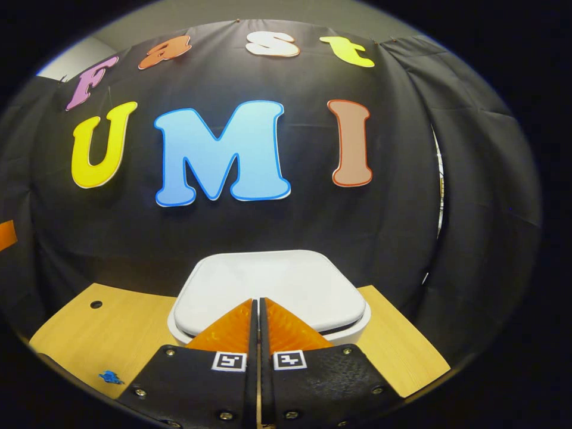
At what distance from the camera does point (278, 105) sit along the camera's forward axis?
42.8cm

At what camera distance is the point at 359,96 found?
46.9 centimetres

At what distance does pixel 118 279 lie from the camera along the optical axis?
1.423 ft

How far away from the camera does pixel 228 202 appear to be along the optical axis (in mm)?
457

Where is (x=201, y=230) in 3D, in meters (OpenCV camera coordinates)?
(-0.219, 0.048, 0.459)

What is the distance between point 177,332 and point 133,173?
489 millimetres

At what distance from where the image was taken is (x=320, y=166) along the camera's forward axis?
19.20 inches

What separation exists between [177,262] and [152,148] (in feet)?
1.221

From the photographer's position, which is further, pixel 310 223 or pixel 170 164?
pixel 310 223

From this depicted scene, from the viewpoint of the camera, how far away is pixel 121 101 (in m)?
0.311

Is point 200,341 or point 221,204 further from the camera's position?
point 221,204

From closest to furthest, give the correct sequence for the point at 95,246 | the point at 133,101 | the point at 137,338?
the point at 137,338 → the point at 133,101 → the point at 95,246

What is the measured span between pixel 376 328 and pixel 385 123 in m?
0.697

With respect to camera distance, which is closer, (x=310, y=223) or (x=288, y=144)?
(x=288, y=144)

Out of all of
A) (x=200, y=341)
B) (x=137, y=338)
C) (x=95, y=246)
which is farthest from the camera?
(x=95, y=246)

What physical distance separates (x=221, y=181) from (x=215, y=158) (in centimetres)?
6.7

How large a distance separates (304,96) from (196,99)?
0.297 metres

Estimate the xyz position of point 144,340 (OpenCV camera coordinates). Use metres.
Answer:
(-0.342, 0.369, 0.275)

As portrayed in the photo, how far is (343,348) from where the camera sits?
0.218 ft

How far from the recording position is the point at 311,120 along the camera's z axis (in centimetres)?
45.6

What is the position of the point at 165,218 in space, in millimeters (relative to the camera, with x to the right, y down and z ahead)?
(-316, 12, 433)

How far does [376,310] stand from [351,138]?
1.902ft

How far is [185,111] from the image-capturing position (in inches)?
14.98
